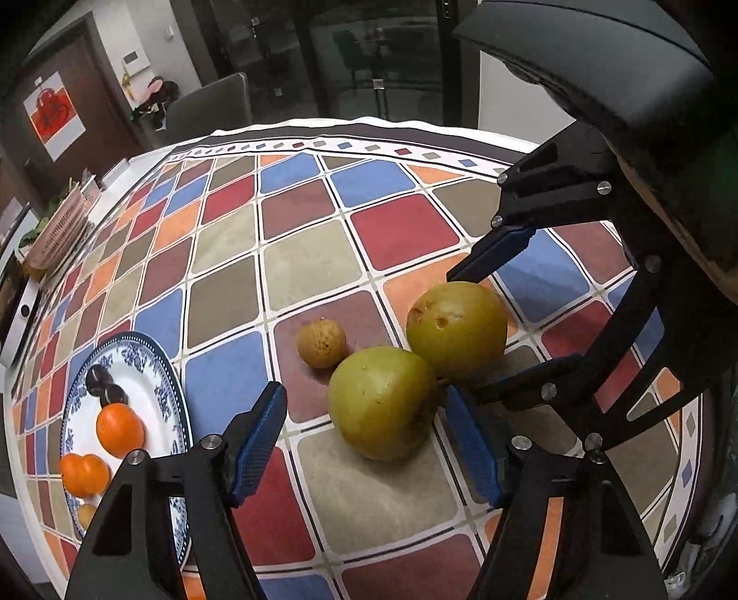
Estimate the distance from the camera to the surface at (x=171, y=182).
[a] 25.8 cm
[b] 50.7 cm
[c] 36.1 cm
-> c
If you stretched a string from the surface at (x=387, y=98) straight to the surface at (x=251, y=365), how long would it be?
[a] 610.0 cm
[b] 60.4 cm
[c] 282.2 cm
[d] 130.6 cm
-> d
How far off is the blue-and-white plate seen at (x=142, y=369) from whoever took this picture?
[a] 16.5 cm
[b] 7.9 cm
-> a
